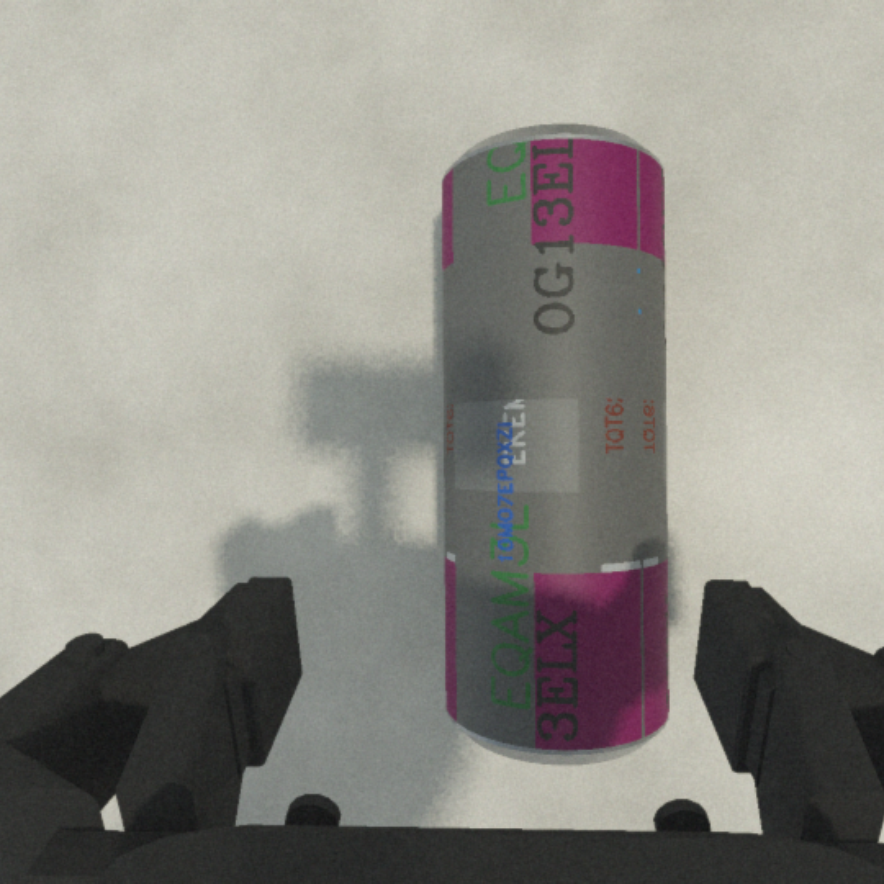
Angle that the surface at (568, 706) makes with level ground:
10°
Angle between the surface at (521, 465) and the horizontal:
10°
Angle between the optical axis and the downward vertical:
13°
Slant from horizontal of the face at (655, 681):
59°
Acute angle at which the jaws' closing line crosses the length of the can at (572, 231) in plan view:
89°
